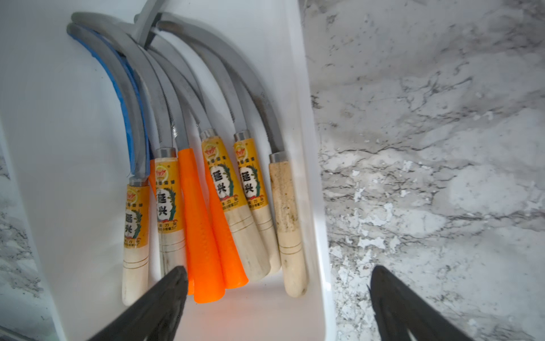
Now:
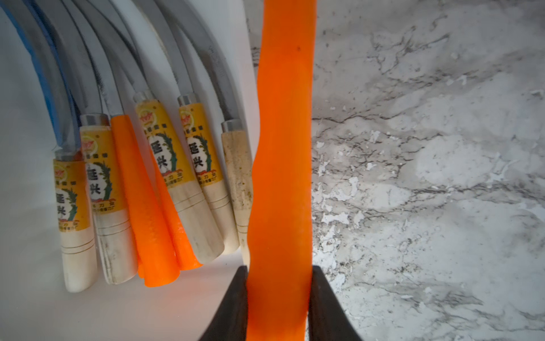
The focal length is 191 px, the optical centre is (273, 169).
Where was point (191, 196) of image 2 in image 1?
[244, 219]
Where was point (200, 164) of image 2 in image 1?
[251, 190]
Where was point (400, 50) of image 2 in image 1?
[428, 91]
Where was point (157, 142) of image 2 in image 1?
[218, 172]
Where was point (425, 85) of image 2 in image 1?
[452, 120]
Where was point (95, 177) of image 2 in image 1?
[164, 201]
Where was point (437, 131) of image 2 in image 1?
[468, 161]
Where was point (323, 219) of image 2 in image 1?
[359, 243]
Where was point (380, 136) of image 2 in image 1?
[413, 165]
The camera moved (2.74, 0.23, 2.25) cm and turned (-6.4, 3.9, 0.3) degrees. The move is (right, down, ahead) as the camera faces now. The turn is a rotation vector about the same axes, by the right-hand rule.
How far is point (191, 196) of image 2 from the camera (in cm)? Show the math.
In image 1: (244, 219)
Lens distortion: small
Corrected for the turn = (244, 219) rotated by (6.4, -3.9, -0.3) degrees = (232, 197)
Parallax in x = 232 - 191 = 41 px
Pixels from centre = 232 - 273 = -41 px
Depth = (focal length × move right - pixels from centre × move ahead) / parallax = (191 × 2.74 - (-41) × 2.25) / 41 = (523.34 - (-92.25)) / 41 = 615.59 / 41 = 15.0 cm
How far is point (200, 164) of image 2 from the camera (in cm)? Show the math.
In image 1: (251, 190)
Lens distortion: small
Corrected for the turn = (251, 190) rotated by (6.4, -3.9, -0.3) degrees = (238, 169)
Parallax in x = 238 - 200 = 38 px
Pixels from centre = 238 - 273 = -35 px
Depth = (focal length × move right - pixels from centre × move ahead) / parallax = (191 × 2.74 - (-35) × 2.25) / 38 = (523.34 - (-78.75)) / 38 = 602.09 / 38 = 15.8 cm
